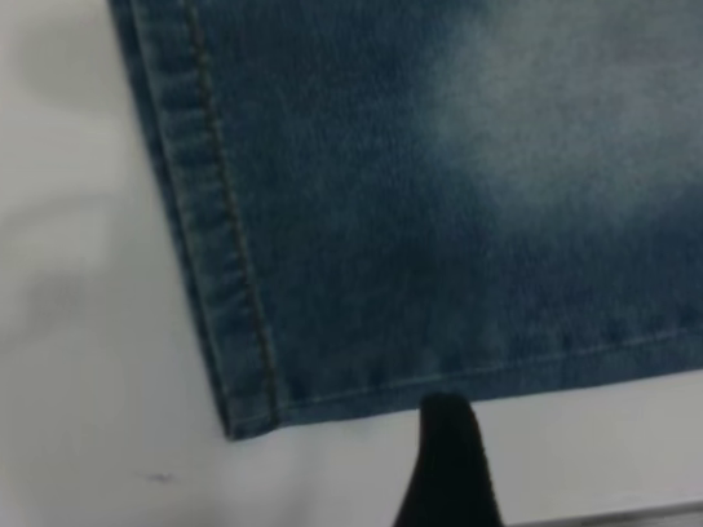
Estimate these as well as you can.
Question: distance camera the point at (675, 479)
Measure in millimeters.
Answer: I'd estimate 284 millimeters.

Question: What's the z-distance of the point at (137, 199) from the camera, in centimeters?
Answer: 24.1 centimeters or so.

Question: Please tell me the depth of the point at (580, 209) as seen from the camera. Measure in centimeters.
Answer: Its depth is about 25.5 centimeters.

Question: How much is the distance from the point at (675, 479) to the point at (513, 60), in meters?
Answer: Around 0.159 meters.

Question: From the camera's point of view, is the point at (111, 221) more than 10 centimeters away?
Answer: yes

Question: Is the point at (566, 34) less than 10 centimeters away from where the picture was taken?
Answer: no

